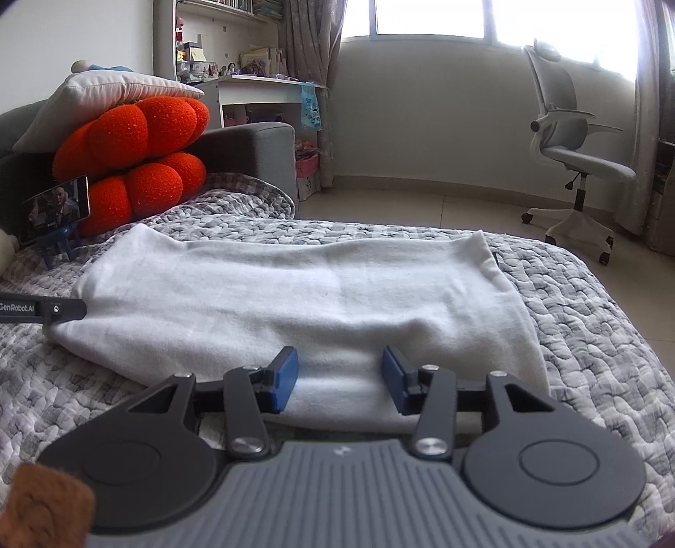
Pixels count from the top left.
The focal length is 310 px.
Work out which of pixel column 112, row 148 and pixel column 282, row 321 is closer to the camera. Reply in plain English.
=> Out of pixel column 112, row 148 and pixel column 282, row 321, closest to the camera is pixel column 282, row 321.
Which one is farther, camera-wise: pixel column 265, row 34 or pixel column 554, row 346? Reply in plain English.
=> Of pixel column 265, row 34 and pixel column 554, row 346, the camera is farther from pixel column 265, row 34.
closest to cam between pixel column 382, row 366 and pixel column 202, row 69? Reply in plain English.
=> Weighing pixel column 382, row 366 against pixel column 202, row 69 for camera distance, the nearer is pixel column 382, row 366.
Estimate depth: pixel column 412, row 334. Reply in plain English.
=> Looking through the camera, pixel column 412, row 334 is about 166 mm away.
